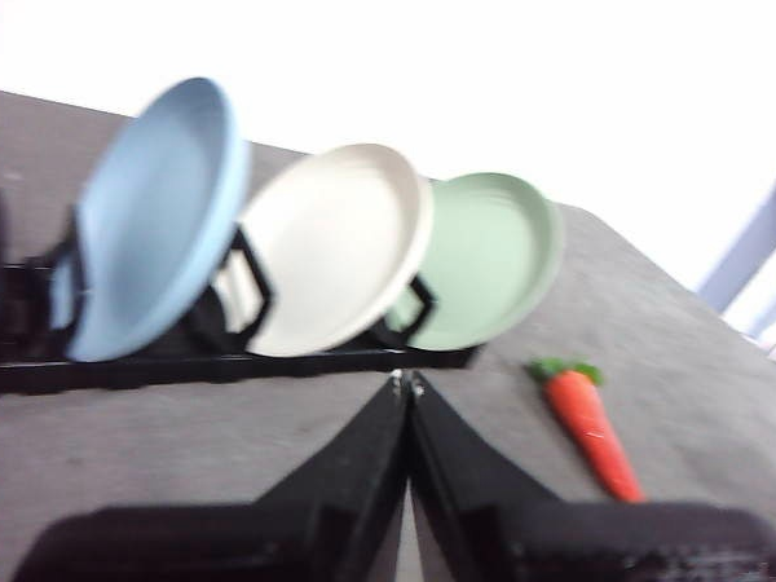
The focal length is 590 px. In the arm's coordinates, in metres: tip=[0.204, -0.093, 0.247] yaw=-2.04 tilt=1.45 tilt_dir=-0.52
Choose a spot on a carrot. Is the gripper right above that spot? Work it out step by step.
Carrot: pixel (591, 426)
Spot straight below the gripper: below the picture
Offset right in the picture ≈ 0.261 m
Offset up in the picture ≈ 0.301 m
Picture right, in the arm's axes = (cos(yaw), sin(yaw)) = (cos(-2.04), sin(-2.04)) = (-0.452, -0.892)
Picture up, in the arm's axes = (-sin(yaw), cos(yaw)) = (0.892, -0.452)
Move = offset right · picture right + offset up · picture up = 0.261 · (-0.452, -0.892) + 0.301 · (0.892, -0.452) = (0.151, -0.369) m
New position = tip + move = (0.204, -0.093) + (0.151, -0.369) = (0.355, -0.462) m
Length of the move = √(0.151² + (-0.369)²) = 0.399 m
Lined up (within 0.02 m)? 0.399 ≥ 0.02, so no
